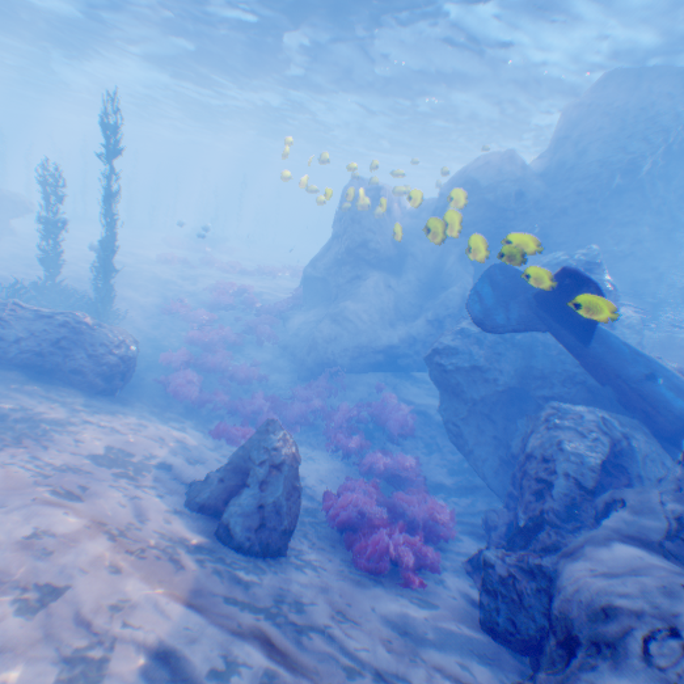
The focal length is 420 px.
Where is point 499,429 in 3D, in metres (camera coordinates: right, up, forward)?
(4.40, -2.39, 11.99)

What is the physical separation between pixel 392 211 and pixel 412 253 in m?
2.13

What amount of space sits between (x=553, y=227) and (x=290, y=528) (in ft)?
53.4

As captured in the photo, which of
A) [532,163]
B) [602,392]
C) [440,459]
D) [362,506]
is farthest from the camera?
[532,163]

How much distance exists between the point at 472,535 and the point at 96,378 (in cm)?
1041

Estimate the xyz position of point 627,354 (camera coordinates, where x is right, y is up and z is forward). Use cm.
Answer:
(641, -24, 960)

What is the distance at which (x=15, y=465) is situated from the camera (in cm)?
628

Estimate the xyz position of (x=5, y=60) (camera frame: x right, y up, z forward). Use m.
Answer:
(-27.46, 23.00, 32.22)

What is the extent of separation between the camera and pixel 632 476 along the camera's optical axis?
323 inches

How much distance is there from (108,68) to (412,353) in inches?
1251

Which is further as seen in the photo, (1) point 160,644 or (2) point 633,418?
(2) point 633,418

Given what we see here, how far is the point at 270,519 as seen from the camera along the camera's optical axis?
23.4 feet

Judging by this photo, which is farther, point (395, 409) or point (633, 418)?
point (395, 409)

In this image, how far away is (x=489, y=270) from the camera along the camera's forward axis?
1076 cm

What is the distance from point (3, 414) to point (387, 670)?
26.6 ft

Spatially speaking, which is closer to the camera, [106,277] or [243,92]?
[106,277]

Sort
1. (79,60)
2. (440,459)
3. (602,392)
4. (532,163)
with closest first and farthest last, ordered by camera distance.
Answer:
(602,392), (440,459), (532,163), (79,60)

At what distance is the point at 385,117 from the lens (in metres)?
30.5

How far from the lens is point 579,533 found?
6.38 meters

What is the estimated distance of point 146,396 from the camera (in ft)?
43.5

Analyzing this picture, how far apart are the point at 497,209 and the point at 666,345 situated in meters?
7.92

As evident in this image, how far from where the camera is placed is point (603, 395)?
1078 cm

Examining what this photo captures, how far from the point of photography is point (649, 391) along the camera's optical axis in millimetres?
9302
